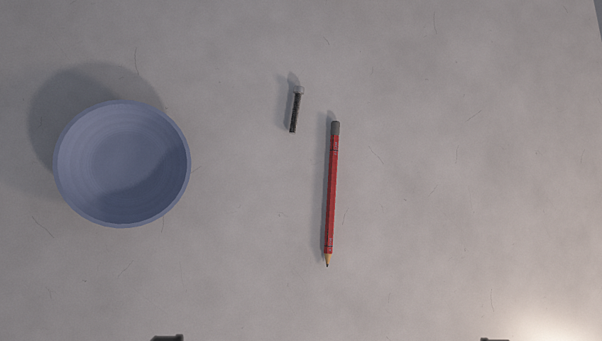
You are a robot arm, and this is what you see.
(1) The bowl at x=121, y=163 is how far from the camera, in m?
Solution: 0.303 m
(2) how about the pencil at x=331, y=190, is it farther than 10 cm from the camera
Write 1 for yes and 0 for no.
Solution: 1
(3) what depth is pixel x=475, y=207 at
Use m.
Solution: 0.384 m
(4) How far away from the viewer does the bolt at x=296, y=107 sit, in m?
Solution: 0.336 m
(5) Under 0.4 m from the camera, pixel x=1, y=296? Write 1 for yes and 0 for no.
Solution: 1
